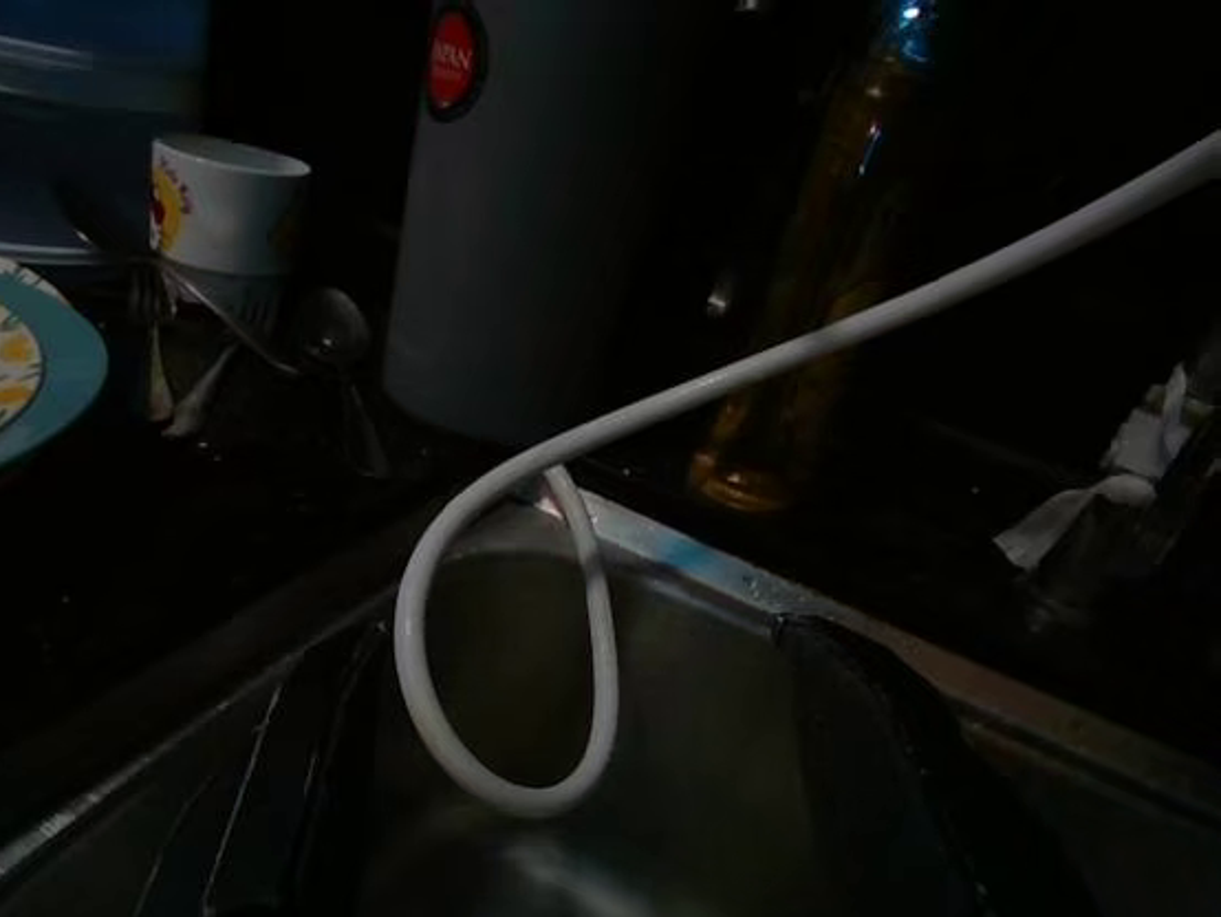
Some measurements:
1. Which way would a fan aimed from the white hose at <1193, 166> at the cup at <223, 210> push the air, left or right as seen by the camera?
left
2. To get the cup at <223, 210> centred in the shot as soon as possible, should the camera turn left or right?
left
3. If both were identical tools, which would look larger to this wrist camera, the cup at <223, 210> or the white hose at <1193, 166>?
the white hose
